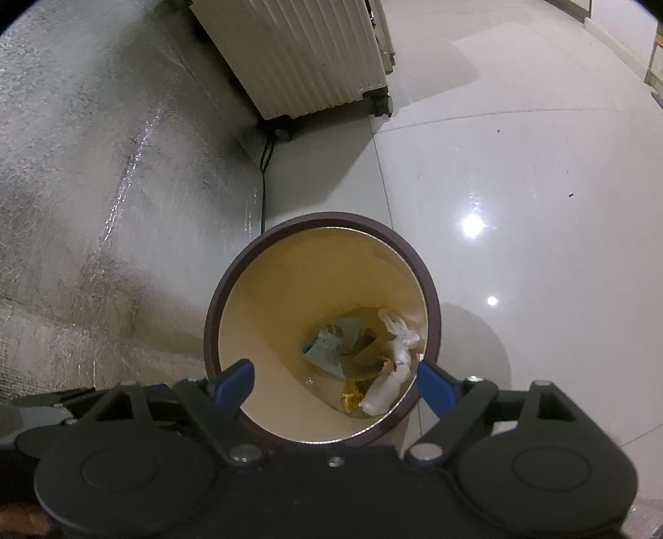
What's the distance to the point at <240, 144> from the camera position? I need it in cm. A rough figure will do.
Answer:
63 centimetres.
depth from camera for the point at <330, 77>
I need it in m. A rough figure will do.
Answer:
0.62 metres.
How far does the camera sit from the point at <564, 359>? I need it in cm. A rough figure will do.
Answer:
41 centimetres.
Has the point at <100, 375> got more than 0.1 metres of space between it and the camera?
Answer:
Yes.
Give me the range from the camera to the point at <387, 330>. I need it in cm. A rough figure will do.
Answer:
48 centimetres.
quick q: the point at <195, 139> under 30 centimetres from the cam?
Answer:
No.
